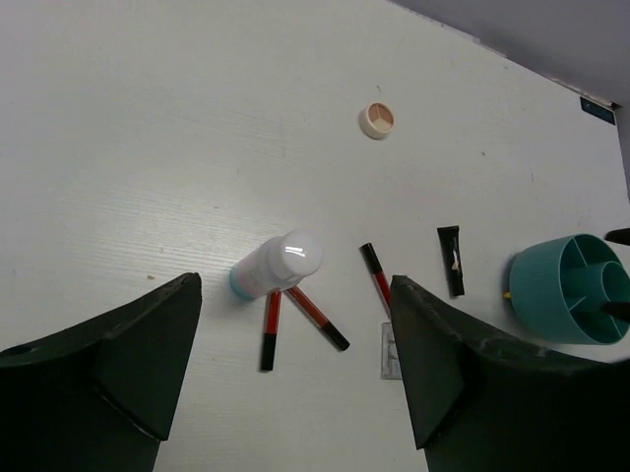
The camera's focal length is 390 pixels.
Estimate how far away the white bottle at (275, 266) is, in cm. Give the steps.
Physical span ≈ 4.0 cm
Edge pixels: (262, 245), (289, 287)
Span in pixels = √((289 − 262)² + (287 − 245)²) = 50 px
Distance = focal length × physical span / span in pixels = 390 × 4.0 / 50 = 31.2 cm
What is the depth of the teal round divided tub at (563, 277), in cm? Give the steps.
Physical span ≈ 13.8 cm
Edge pixels: (569, 236), (569, 342)
Span in pixels = 342 − 236 = 106 px
Distance = focal length × physical span / span in pixels = 390 × 13.8 / 106 = 50.8 cm
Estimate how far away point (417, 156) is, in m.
0.563
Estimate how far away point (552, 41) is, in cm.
70.5
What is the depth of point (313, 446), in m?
0.412
